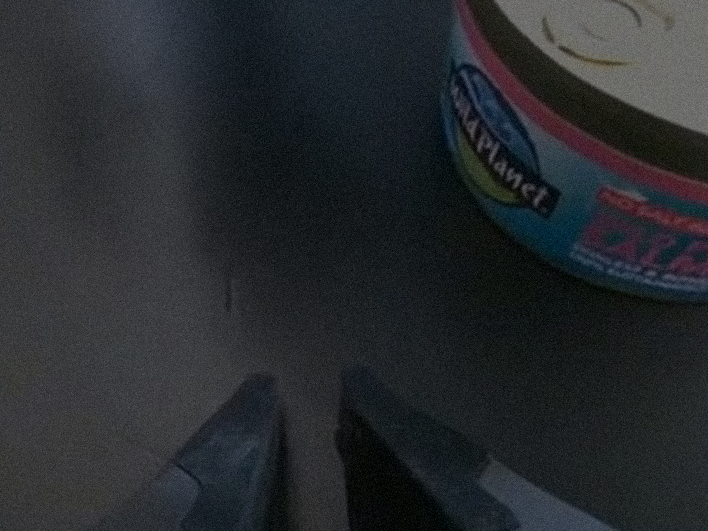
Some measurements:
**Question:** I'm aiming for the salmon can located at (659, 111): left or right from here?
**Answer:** Right.

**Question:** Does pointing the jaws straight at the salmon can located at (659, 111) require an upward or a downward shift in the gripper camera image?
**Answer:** Up.

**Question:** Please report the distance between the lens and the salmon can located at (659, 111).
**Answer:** Roughly 7.2 cm.

